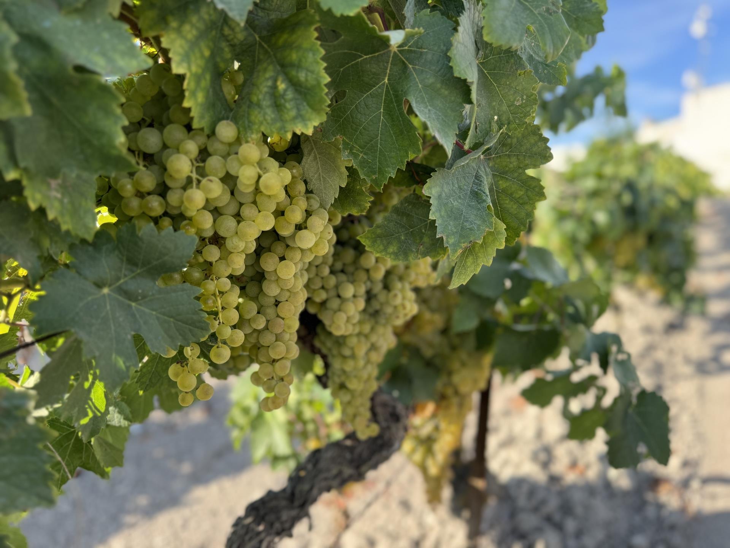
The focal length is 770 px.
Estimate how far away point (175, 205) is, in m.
0.475
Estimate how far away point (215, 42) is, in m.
0.466
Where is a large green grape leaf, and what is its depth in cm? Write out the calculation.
Position in the image: (65, 137)
Edge pixels: (51, 49), (83, 236)
Apparent size = √((83 − 51)² + (236 − 49)²) = 190 px
Physical size ≈ 10.0 cm
Distance = focal length × physical size / apparent size = 770 × 10.0 / 190 = 40.5 cm
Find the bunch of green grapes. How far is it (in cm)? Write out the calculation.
Position in the image: (226, 224)
Edge pixels: (153, 66), (290, 391)
Apparent size = √((290 − 153)² + (391 − 66)²) = 353 px
Physical size ≈ 22.5 cm
Distance = focal length × physical size / apparent size = 770 × 22.5 / 353 = 49.1 cm
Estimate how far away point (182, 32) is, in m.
0.445
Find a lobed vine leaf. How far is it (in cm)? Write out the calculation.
Position in the image: (389, 88)
Edge pixels: (379, 189), (418, 14)
Apparent size = √((418 − 379)² + (189 − 14)²) = 179 px
Physical size ≈ 11.8 cm
Distance = focal length × physical size / apparent size = 770 × 11.8 / 179 = 50.8 cm
